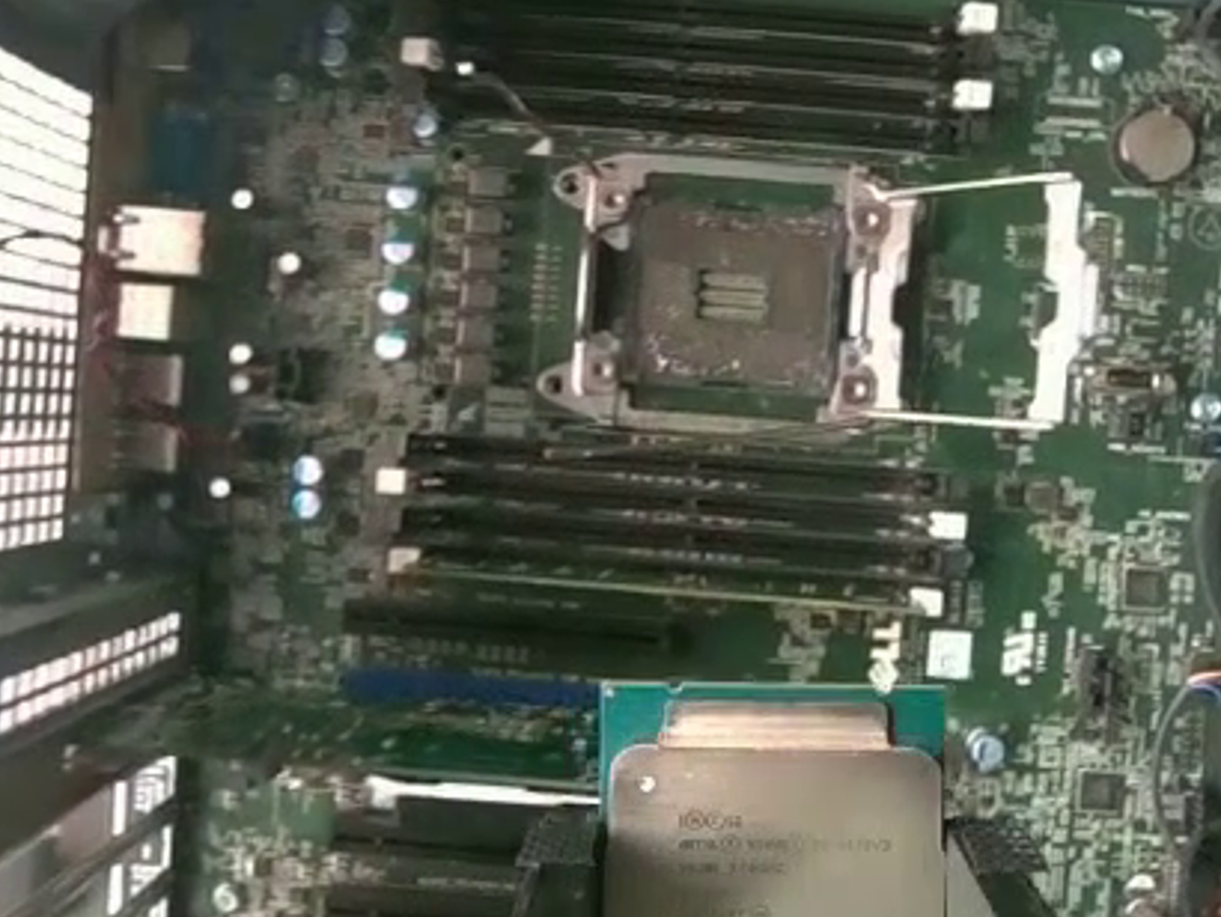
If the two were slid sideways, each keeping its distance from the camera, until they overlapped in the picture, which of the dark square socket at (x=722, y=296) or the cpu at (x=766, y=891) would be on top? the cpu
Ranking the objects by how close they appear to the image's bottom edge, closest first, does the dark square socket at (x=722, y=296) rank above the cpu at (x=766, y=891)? no
